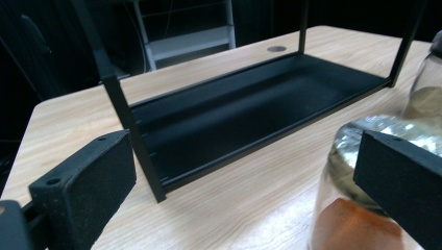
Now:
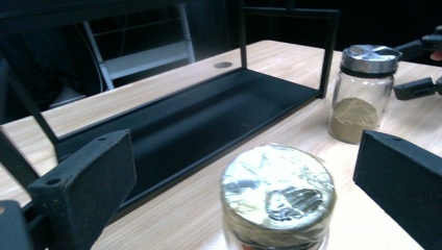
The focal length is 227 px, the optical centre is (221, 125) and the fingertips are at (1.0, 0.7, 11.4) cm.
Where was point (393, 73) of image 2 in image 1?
out of view
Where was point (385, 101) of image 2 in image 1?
out of view
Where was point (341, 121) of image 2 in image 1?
[420, 110]
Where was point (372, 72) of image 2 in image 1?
out of view
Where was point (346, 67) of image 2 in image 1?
[439, 50]
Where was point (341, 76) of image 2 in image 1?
[427, 62]
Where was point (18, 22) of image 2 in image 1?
out of view
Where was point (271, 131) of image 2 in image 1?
[335, 116]
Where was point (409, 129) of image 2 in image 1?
out of view
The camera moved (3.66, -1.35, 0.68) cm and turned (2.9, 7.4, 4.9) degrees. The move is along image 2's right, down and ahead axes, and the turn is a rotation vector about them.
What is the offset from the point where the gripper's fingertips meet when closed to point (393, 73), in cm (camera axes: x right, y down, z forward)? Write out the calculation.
Match in image 1: out of view, so can't triangulate
Depth by eye ≈ 19.4 cm
Right of the camera ≈ 14.9 cm
Down from the camera ≈ -4.5 cm
Offset = (right, down, depth) - fingertips = (14.9, -4.5, 19.4) - (1.0, 0.7, 11.4) = (13.9, -5.2, 8.0) cm
Would the fingertips close on that exact spot? no
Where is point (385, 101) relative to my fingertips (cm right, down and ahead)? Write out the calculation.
Match in image 1: out of view, so can't triangulate
Depth by eye ≈ 21.0 cm
Right of the camera = (x - centre x) × depth / focal length = (385 - 221) × 21.0 / 227 = 15.2 cm
Down from the camera = (y - centre y) × depth / focal length = (101 - 125) × 21.0 / 227 = -2.2 cm
Offset = (right, down, depth) - fingertips = (15.2, -2.2, 21.0) - (1.0, 0.7, 11.4) = (14.2, -2.9, 9.6) cm
Would the fingertips close on that exact spot? no
